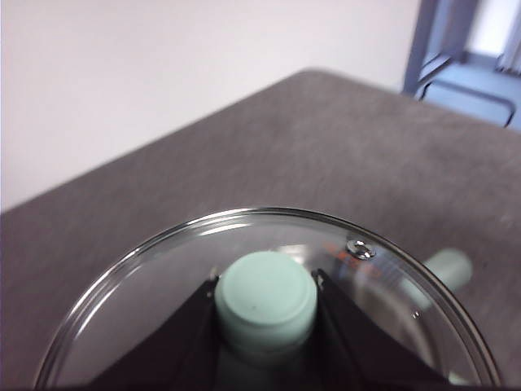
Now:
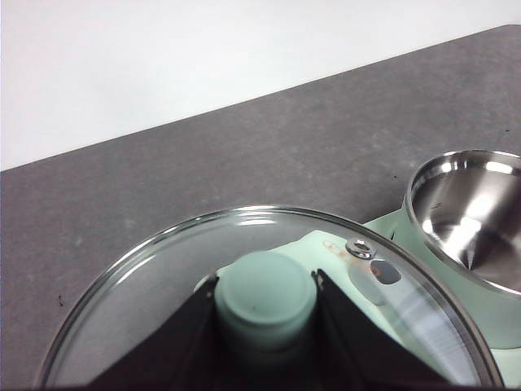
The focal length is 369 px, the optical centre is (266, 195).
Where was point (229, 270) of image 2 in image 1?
moved
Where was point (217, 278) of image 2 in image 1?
on the gripper
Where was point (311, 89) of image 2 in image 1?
[110, 171]
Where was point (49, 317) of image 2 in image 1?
out of view
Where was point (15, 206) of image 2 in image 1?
out of view
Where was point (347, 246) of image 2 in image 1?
moved
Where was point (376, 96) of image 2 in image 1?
[187, 167]
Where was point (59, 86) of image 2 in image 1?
out of view
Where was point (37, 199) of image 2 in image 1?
out of view
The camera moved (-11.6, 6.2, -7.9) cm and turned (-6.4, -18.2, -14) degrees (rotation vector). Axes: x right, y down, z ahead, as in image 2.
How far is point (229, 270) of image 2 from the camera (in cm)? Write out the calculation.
Match in image 1: it moved, so can't triangulate
Depth by eye ≈ 10.7 cm
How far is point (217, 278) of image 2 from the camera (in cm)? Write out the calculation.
Match in image 1: it moves with the camera, so can't triangulate
Depth by eye ≈ 11.2 cm
